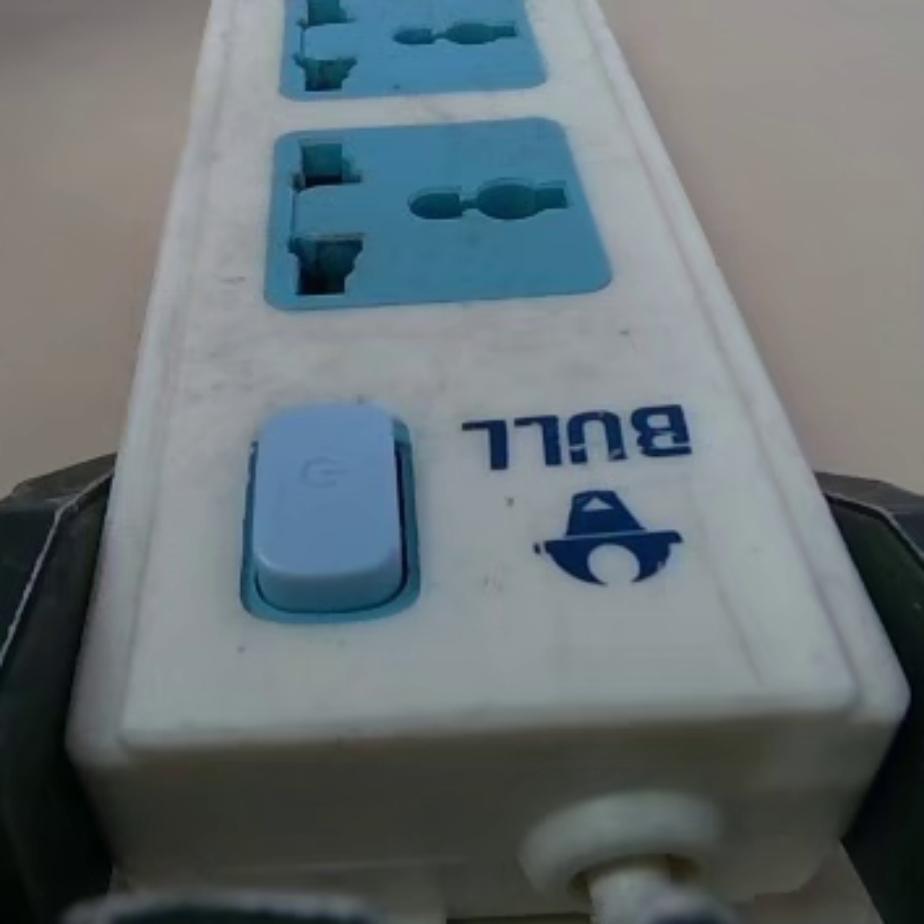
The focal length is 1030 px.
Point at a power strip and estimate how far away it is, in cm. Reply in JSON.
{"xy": [478, 614], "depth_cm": 6.9}
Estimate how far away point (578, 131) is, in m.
0.117
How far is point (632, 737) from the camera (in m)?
0.064
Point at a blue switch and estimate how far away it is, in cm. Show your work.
Location: (330, 557)
Edge pixels: (249, 514), (403, 507)
Apparent size = √((403 - 249)² + (514 - 507)²) = 154 px
Physical size ≈ 1.1 cm
Distance = focal length × physical size / apparent size = 1030 × 1.1 / 154 = 7.4 cm
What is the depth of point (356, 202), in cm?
10.7
